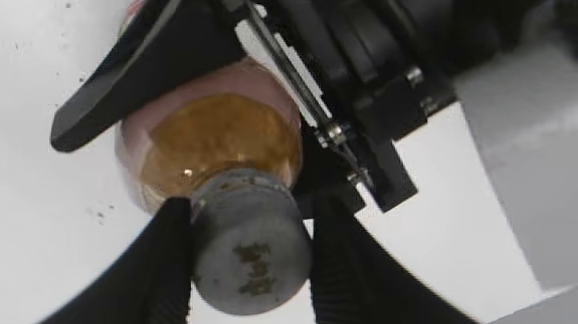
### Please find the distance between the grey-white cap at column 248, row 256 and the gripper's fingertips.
The fingertips are 1.4 centimeters from the grey-white cap at column 248, row 256.

